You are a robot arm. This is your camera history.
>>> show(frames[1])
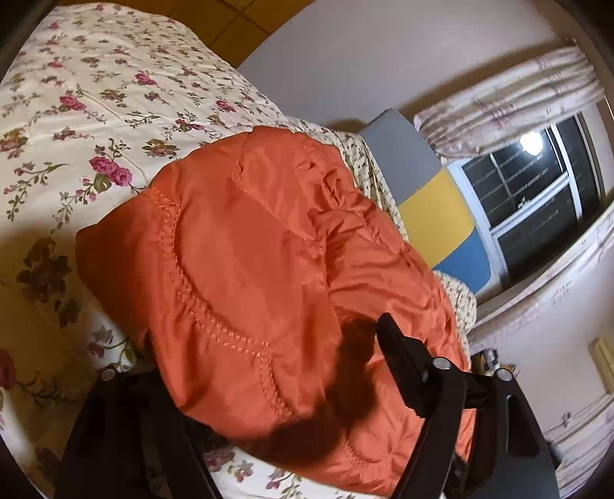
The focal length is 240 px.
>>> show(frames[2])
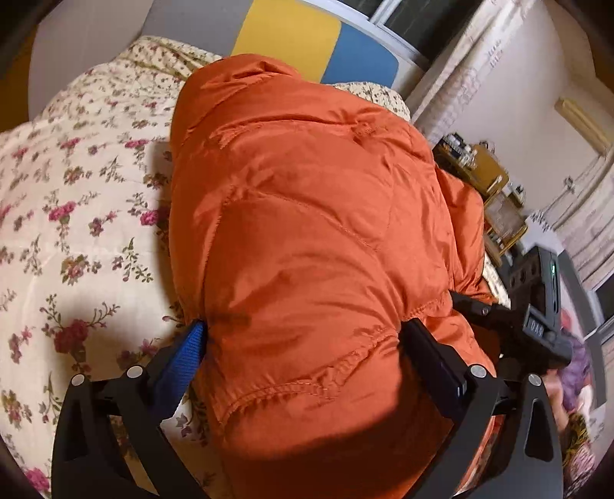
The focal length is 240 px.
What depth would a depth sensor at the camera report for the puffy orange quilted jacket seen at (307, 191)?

about 10.0 cm

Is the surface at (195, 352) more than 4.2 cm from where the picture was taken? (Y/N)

Y

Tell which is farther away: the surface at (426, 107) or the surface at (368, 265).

the surface at (426, 107)

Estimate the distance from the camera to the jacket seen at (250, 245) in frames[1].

about 9.5 cm

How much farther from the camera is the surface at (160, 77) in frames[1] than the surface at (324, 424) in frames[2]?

12.6 cm

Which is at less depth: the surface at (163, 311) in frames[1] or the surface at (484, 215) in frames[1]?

the surface at (163, 311) in frames[1]

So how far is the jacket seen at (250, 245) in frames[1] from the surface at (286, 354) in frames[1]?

about 4.6 cm

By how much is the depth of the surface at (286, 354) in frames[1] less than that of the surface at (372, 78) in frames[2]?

74.9 cm

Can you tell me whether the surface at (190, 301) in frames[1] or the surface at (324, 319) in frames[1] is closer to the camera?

the surface at (190, 301) in frames[1]

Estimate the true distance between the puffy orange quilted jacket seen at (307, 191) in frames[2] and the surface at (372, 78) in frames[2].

about 112.4 cm

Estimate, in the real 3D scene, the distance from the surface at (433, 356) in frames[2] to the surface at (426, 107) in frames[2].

about 153.8 cm

